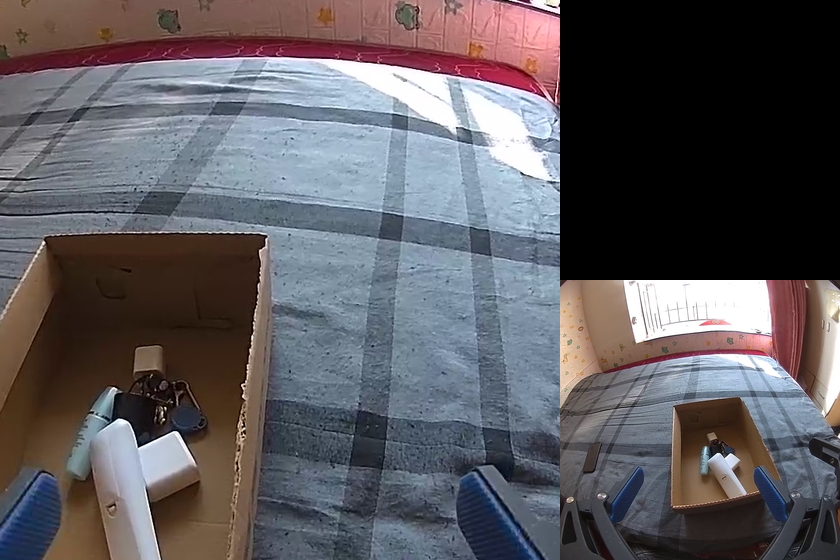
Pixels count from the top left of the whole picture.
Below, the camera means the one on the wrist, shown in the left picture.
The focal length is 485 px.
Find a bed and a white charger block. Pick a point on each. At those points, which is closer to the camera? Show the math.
Bed: at (468, 297), depth ≈ 49.6 cm
White charger block: at (171, 467), depth ≈ 35.6 cm
Compare the depths: 35.6 < 49.6
Closer: white charger block
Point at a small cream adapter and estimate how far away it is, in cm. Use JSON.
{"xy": [150, 362], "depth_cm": 42.7}
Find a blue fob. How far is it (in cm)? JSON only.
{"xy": [187, 420], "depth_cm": 40.5}
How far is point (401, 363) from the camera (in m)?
0.44
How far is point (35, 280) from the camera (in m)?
0.40
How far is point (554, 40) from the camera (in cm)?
99.5
